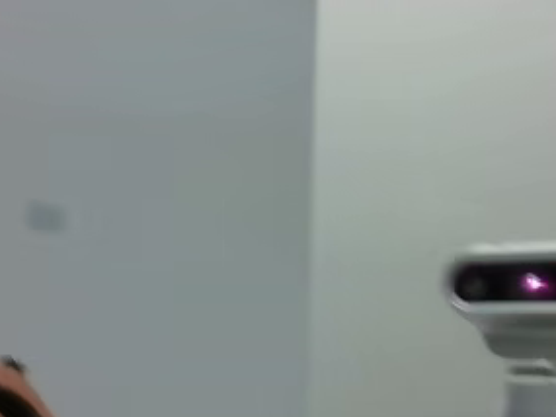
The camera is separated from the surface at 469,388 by 90.4 in.
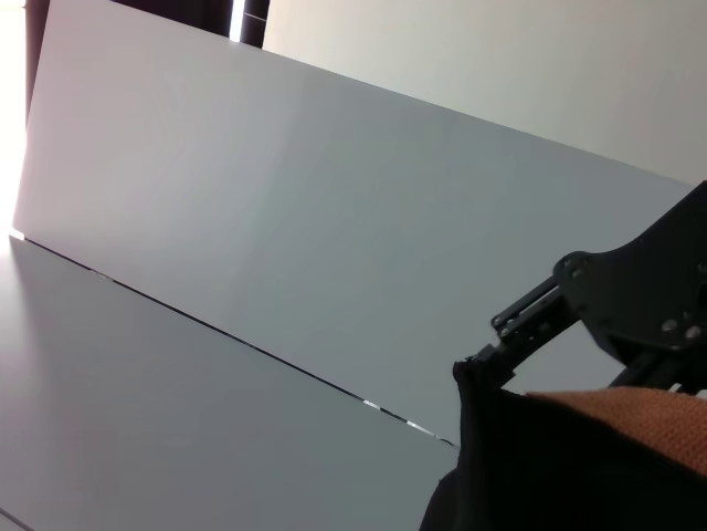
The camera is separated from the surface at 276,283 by 36.7 in.
